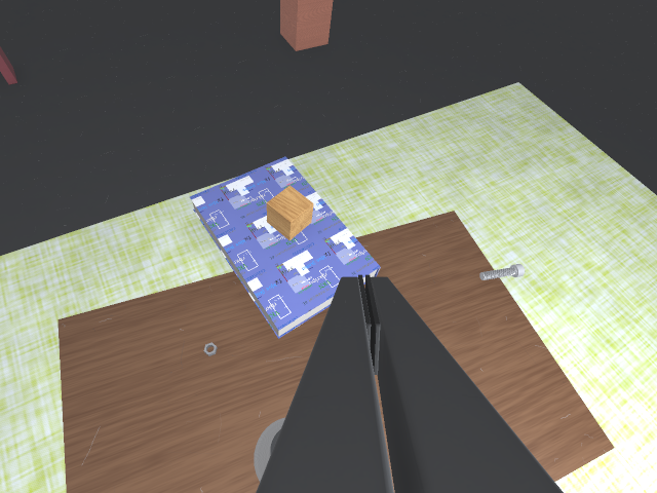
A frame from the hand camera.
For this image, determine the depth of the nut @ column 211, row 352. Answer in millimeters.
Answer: It's 453 mm away.
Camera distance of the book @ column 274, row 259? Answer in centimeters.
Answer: The depth is 50.3 cm.
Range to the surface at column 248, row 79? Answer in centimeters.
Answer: The depth is 182.0 cm.
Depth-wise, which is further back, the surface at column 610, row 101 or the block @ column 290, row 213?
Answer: That would be the surface at column 610, row 101.
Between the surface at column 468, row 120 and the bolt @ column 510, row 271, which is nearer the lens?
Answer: That would be the bolt @ column 510, row 271.
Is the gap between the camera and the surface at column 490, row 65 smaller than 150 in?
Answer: Yep
